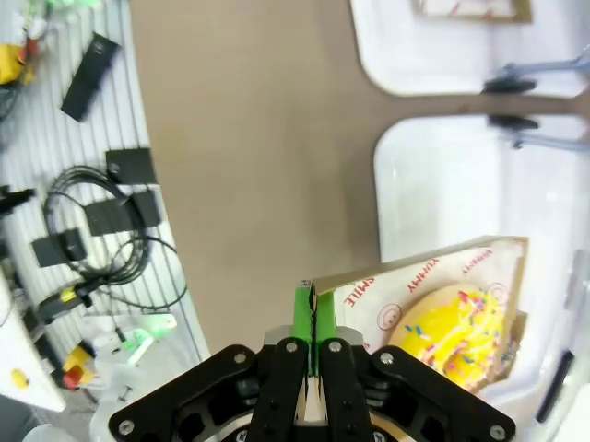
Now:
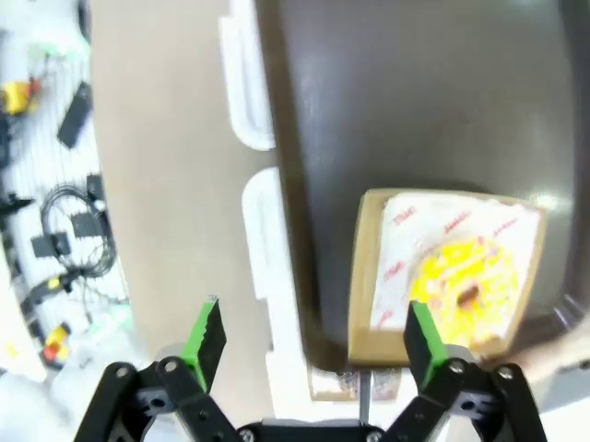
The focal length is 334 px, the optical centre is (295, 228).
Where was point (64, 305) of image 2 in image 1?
[83, 321]
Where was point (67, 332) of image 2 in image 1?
[91, 354]
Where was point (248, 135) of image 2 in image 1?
[385, 75]
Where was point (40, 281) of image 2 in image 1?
[48, 294]
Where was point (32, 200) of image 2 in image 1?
[30, 193]
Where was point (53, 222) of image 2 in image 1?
[59, 218]
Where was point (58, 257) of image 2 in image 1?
[70, 263]
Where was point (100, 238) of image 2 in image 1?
[126, 233]
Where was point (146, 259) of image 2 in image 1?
[220, 252]
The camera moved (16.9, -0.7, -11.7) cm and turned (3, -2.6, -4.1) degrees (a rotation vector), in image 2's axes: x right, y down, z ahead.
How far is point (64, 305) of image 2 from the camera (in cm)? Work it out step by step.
In image 1: (83, 321)
Lens distortion: too large to triangulate
Depth by eye ~ 72.6 cm
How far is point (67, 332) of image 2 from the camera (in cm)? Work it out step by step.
In image 1: (91, 354)
Lens distortion: too large to triangulate
Depth by eye ~ 75.0 cm
